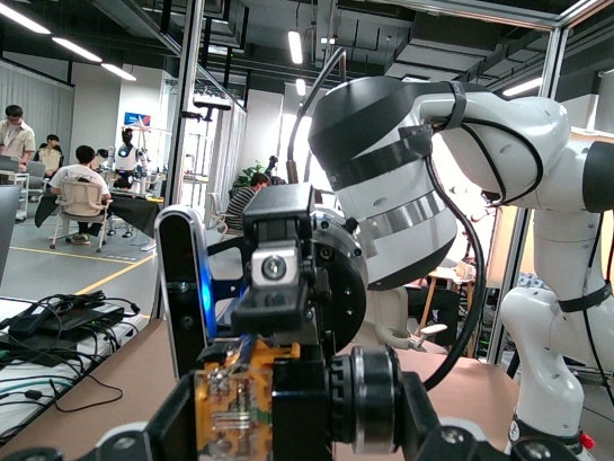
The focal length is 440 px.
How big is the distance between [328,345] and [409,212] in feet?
0.569

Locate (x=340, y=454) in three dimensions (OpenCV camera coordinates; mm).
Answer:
(71, 465, 902)

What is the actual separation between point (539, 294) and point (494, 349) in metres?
0.798

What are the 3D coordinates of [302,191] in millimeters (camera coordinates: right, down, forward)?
(-2, -18, 199)

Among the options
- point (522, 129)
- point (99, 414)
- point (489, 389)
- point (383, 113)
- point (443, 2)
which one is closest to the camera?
point (383, 113)

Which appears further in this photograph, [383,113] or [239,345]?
[383,113]

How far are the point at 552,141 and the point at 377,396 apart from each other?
51.2cm

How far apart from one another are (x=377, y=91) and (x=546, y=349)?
2.231ft

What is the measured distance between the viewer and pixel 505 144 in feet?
1.690

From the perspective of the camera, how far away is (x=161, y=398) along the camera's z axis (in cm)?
103.1

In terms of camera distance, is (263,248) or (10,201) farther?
(10,201)

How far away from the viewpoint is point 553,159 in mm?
539

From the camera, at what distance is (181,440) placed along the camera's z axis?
13.4 centimetres

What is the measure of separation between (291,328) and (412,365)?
53.91 inches

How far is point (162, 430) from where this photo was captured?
0.400 ft

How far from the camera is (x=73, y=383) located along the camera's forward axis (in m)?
1.060

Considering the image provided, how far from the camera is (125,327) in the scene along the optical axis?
4.582 ft

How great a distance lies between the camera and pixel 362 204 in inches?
15.19

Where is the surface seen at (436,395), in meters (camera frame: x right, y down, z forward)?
(0.369, 0.467, 1.222)

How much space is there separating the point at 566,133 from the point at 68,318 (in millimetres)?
1299

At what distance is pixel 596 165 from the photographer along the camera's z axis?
1.767 feet

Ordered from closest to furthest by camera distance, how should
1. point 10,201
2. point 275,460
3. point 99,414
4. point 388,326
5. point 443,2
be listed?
1. point 275,460
2. point 99,414
3. point 10,201
4. point 443,2
5. point 388,326
